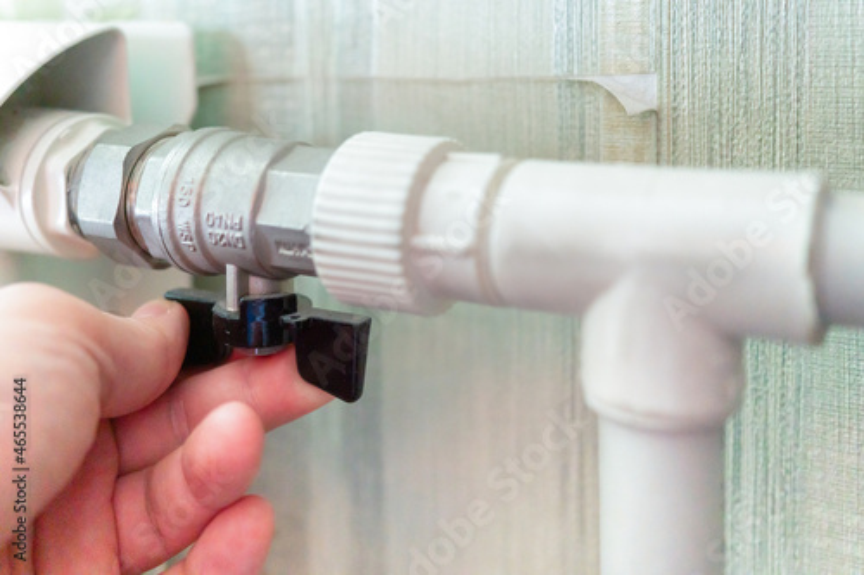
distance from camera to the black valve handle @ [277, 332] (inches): 12
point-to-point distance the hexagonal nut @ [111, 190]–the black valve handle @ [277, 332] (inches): 2
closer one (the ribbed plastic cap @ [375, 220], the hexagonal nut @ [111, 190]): ribbed plastic cap
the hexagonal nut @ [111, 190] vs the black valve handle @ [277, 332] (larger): black valve handle
